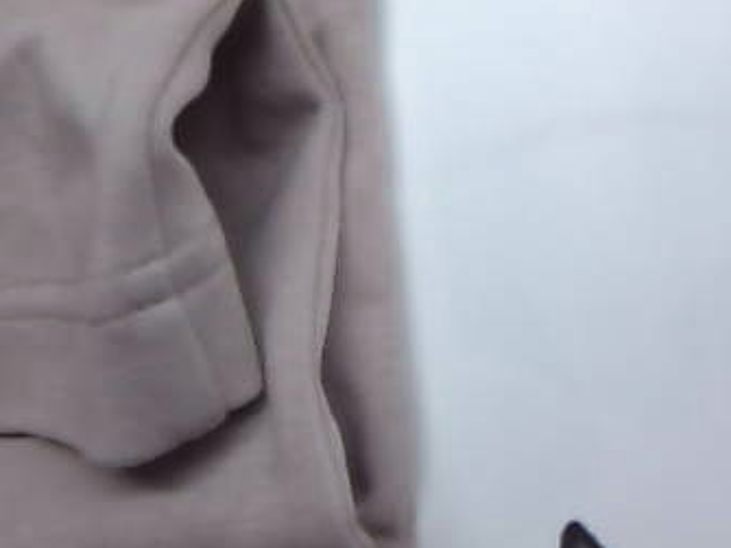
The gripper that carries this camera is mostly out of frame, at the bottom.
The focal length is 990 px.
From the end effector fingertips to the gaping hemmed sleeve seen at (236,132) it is 8.1 centimetres.
